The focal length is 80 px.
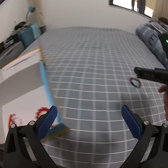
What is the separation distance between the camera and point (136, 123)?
61 millimetres

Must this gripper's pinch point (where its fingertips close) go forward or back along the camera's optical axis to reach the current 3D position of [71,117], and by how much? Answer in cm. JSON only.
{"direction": "forward", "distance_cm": 11.2}

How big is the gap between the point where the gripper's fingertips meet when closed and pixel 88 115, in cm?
13.2

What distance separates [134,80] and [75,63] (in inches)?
12.63

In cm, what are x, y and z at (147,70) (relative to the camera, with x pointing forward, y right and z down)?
(11.6, 12.3, -2.6)

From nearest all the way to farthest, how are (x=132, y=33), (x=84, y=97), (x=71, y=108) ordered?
(x=71, y=108) → (x=84, y=97) → (x=132, y=33)

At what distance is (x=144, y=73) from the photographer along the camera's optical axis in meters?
0.124

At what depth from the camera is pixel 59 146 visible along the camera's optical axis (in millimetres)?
175

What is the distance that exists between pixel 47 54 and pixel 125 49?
667 mm

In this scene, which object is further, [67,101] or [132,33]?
[132,33]

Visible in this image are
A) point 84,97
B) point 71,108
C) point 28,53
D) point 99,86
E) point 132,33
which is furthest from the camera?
point 132,33

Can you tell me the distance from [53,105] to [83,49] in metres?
0.515

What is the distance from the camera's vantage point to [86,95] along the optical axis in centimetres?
29.2

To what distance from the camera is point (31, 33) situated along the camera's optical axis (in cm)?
73.1

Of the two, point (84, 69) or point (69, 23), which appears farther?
point (69, 23)

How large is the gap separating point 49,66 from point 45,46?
387mm

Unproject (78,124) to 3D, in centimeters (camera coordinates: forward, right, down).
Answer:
(22.6, -1.7, 12.6)

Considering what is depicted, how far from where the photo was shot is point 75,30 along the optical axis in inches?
33.65

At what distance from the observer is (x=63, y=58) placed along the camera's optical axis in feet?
1.560

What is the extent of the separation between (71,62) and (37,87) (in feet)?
0.773

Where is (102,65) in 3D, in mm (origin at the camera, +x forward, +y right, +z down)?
(420, 103, -101)

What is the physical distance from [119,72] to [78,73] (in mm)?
210

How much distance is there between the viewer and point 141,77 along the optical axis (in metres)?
0.129

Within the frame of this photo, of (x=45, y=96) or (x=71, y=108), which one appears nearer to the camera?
(x=71, y=108)

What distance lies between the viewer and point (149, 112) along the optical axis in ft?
0.734

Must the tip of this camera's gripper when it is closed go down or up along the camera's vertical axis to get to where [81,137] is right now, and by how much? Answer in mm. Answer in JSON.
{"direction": "down", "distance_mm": 122}

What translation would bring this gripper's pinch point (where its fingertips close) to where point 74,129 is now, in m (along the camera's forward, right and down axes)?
(0.085, -0.040, 0.104)
